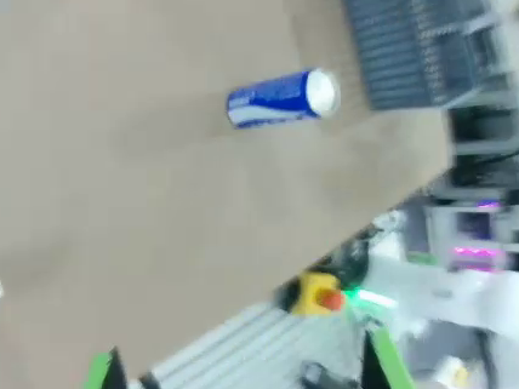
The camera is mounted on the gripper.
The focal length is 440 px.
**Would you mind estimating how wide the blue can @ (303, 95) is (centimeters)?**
It's about 4.8 centimetres across.

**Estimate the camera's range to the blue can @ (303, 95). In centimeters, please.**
Maybe 41.9 centimetres.

